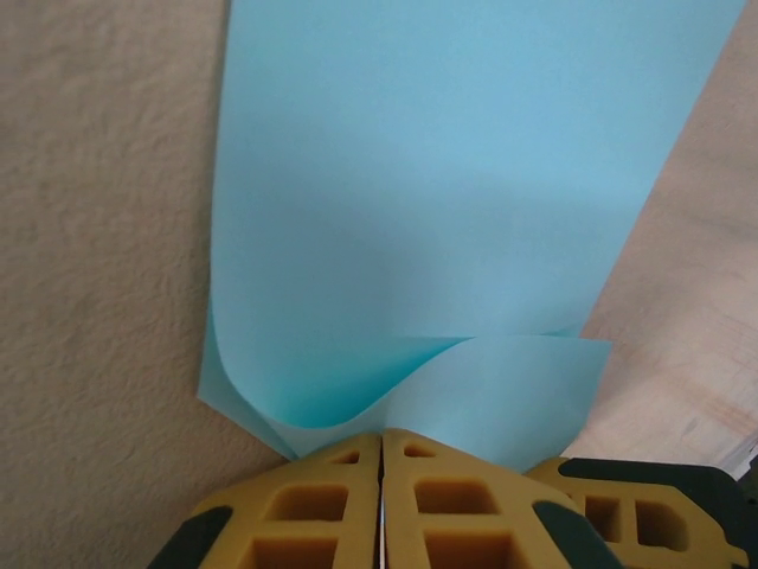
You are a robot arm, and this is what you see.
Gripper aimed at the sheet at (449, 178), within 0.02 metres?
no

